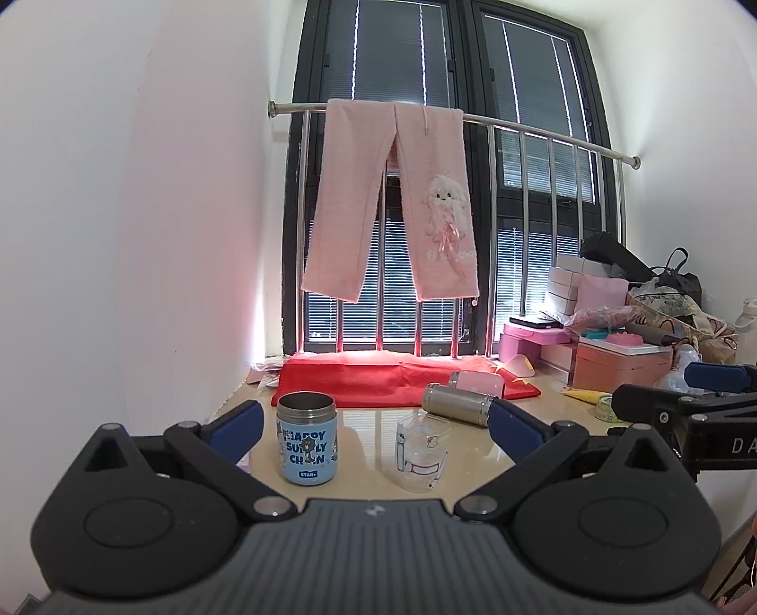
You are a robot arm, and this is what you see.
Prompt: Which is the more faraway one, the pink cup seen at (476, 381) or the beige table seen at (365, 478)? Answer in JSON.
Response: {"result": "pink cup"}

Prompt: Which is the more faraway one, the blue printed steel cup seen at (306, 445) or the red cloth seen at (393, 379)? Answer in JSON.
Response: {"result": "red cloth"}

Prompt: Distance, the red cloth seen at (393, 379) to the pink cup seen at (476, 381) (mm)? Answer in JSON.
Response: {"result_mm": 240}

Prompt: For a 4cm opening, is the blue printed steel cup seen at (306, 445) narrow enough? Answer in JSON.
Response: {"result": false}

